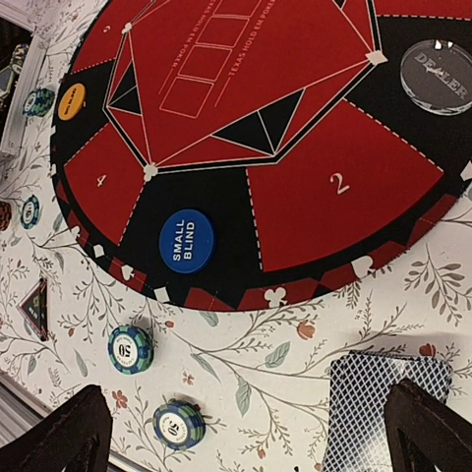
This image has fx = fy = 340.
Relative to the blue round button at column 186, row 238, does the gripper go toward or away from it when sliding slightly right in the camera's view?
away from

If you read the image row by row starting at the top edge, which of the triangle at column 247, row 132 or the blue round button at column 186, row 238 comes up first?
the triangle

